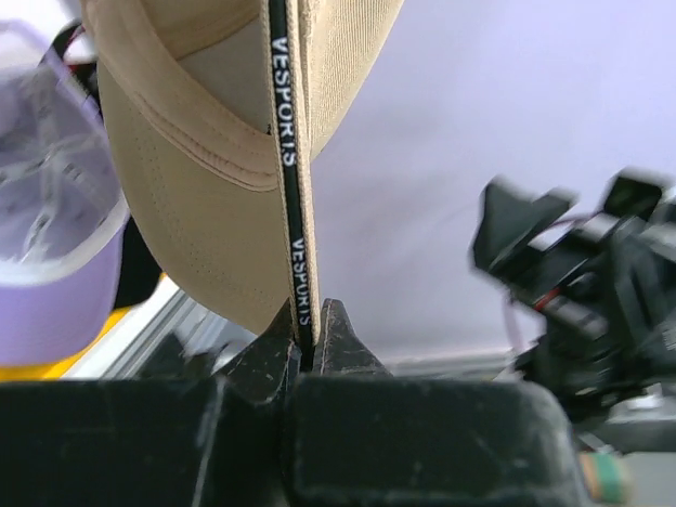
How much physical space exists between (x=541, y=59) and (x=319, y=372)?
0.55 metres

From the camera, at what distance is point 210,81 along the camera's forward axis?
5.95 inches

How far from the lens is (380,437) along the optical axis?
3.1 cm

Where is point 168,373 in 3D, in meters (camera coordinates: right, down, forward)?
(-0.235, 0.166, 0.583)

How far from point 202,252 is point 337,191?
481 millimetres

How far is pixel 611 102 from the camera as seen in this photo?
51.6cm

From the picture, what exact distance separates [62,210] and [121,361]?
0.20m

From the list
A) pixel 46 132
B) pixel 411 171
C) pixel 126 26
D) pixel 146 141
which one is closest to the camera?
pixel 126 26

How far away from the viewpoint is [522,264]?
0.31m

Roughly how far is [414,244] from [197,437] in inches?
25.25

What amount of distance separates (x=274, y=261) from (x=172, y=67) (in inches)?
3.08

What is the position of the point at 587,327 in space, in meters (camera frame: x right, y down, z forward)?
(0.160, 0.048, 0.272)

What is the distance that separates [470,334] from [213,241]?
63.8 cm

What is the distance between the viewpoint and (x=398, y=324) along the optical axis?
75.3cm

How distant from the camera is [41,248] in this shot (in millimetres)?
423

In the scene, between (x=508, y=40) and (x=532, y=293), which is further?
(x=508, y=40)

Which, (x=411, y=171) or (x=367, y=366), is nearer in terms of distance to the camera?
(x=367, y=366)

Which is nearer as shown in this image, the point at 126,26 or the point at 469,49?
the point at 126,26

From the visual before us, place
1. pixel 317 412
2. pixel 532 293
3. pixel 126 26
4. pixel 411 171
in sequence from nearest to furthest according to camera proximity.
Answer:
pixel 317 412, pixel 126 26, pixel 532 293, pixel 411 171

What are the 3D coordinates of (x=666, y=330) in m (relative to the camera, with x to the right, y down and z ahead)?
(0.241, 0.057, 0.310)

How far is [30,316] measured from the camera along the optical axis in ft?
1.26

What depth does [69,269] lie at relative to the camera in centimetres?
40.0

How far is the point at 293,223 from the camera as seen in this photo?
89 mm
